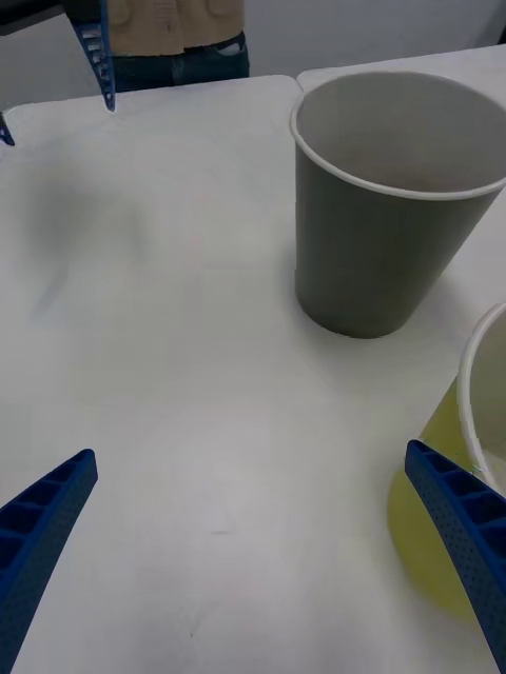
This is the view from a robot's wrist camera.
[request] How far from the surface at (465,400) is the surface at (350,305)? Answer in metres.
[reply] approximately 0.244 m
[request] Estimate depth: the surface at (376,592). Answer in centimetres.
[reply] approximately 36.0 cm
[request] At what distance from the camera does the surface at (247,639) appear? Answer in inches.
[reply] approximately 13.3 in
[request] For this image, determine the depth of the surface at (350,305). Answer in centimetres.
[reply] approximately 45.4 cm
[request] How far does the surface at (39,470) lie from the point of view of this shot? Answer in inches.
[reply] approximately 15.8 in
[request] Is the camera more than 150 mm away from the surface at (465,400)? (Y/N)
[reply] Y
